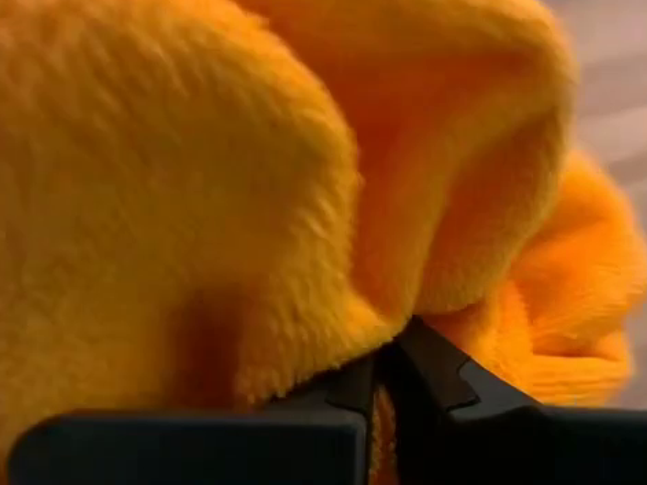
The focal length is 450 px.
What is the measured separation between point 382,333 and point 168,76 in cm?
5.3

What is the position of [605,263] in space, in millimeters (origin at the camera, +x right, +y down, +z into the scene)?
(70, 5, 107)

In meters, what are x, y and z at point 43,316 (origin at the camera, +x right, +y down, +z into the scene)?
(-0.042, 0.011, 0.068)

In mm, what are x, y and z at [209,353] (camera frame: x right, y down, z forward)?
(-19, 19, 76)

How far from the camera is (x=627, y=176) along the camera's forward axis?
0.263m

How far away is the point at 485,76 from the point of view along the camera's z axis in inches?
3.03

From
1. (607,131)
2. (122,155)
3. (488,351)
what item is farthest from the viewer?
(607,131)

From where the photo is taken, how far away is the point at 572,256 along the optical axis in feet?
0.361

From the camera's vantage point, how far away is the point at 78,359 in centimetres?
7.0

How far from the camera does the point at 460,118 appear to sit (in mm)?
80

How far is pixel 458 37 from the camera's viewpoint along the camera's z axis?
0.246 feet

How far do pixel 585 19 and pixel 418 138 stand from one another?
244 mm

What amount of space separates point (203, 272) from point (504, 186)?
5.7 cm

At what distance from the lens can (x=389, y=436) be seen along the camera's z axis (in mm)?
85

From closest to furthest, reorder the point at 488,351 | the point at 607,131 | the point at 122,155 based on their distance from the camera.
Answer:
1. the point at 122,155
2. the point at 488,351
3. the point at 607,131

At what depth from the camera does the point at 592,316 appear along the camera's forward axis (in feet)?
0.337

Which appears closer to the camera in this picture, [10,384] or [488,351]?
[10,384]

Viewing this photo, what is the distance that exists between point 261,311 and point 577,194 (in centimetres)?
8.7

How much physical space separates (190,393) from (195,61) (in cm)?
5.4

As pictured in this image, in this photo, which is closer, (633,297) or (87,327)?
(87,327)

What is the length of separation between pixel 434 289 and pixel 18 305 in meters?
0.070

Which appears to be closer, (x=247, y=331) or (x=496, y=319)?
(x=247, y=331)

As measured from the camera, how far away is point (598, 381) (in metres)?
0.101
